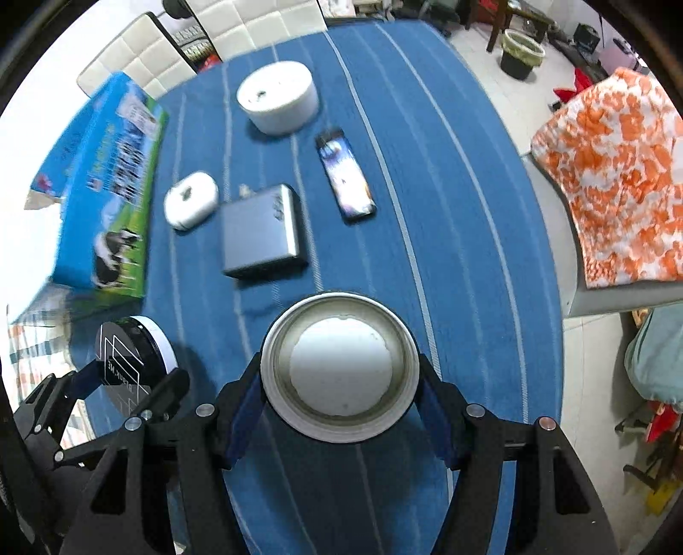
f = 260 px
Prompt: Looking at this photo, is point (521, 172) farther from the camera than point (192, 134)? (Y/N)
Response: N

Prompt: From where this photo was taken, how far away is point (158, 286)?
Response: 20.5 centimetres

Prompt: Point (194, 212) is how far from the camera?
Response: 19.2 centimetres

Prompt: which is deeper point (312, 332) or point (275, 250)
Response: Point (275, 250)

